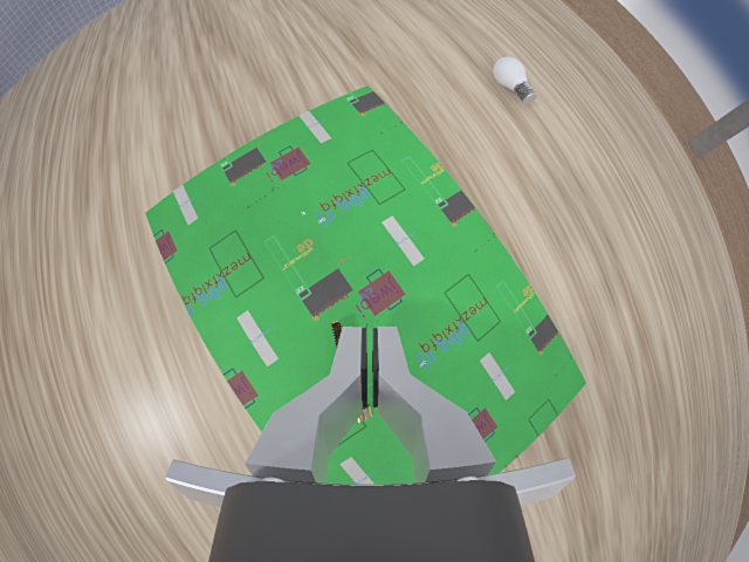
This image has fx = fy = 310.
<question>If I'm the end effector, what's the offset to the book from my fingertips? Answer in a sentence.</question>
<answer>Using the gripper's own axes, the move from the fingertips to the book is 0.2 centimeters to the left, 1.2 centimeters up and 3.9 centimeters forward.</answer>
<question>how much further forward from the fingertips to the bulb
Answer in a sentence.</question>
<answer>The forward distance from the fingertips along the gripper's pointing direction to the bulb is 12.6 centimeters.</answer>
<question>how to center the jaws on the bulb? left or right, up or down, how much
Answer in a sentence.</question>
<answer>The alignment correction needed for the bulb in the gripper frame is 9.4 centimeters to the right and 10.4 centimeters up.</answer>
